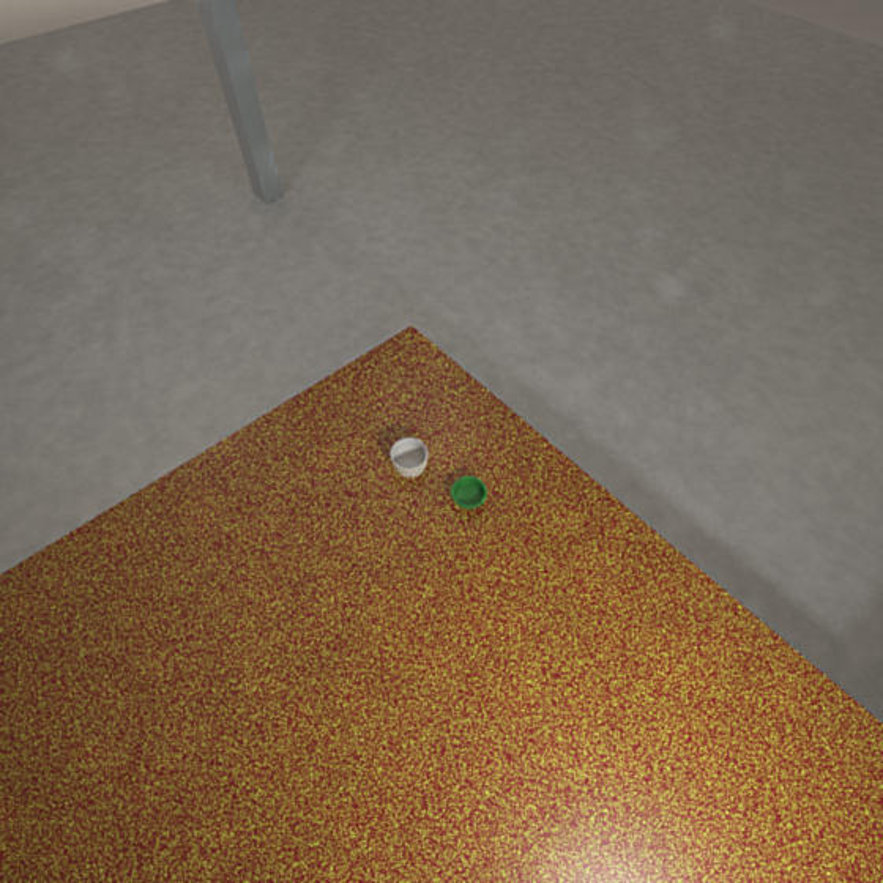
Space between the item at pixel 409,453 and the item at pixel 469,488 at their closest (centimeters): 5.4 centimetres
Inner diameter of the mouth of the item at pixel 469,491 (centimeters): 4.7 centimetres
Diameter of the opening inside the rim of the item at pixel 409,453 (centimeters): 5.5 centimetres
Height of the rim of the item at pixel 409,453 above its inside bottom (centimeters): 2.9 centimetres
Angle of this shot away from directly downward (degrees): 34 degrees
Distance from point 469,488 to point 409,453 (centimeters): 11.5 centimetres
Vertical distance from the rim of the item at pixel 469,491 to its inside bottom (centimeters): 1.3 centimetres
